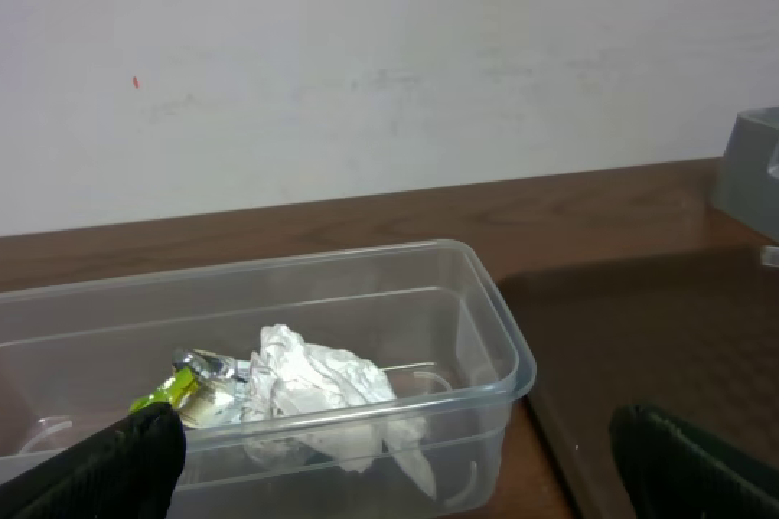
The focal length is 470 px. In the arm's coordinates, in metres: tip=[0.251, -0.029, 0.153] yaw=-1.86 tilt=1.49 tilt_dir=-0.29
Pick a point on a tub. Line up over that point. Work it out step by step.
Tub: at (507, 332)
Going straight down, the gripper lands: below the picture
Gap right in the picture ≈ 0.051 m
Gap up in the picture ≈ 0.106 m
Picture right, in the arm's axes = (cos(yaw), sin(yaw)) = (cos(-1.86), sin(-1.86)) = (-0.285, -0.958)
Picture up, in the arm's axes = (-sin(yaw), cos(yaw)) = (0.958, -0.285)
Move = gap right × picture right + gap up × picture up = 0.051 × (-0.285, -0.958) + 0.106 × (0.958, -0.285) = (0.087, -0.079) m
Goal = tip + move = (0.251, -0.029) + (0.087, -0.079) = (0.338, -0.108) m
Length of the move = √(0.087² + (-0.079)²) = 0.118 m
Already lined up (within 0.02 m)? 0.118 ≥ 0.02, so no
